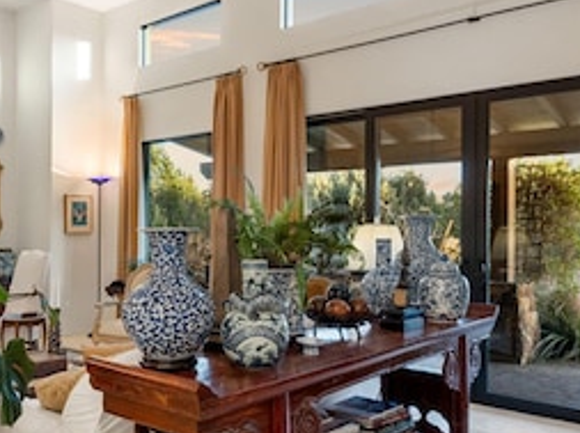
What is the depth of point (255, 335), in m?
1.81
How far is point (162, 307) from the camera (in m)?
1.70
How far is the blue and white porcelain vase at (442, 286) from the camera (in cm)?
279.5
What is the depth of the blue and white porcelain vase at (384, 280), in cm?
266.2
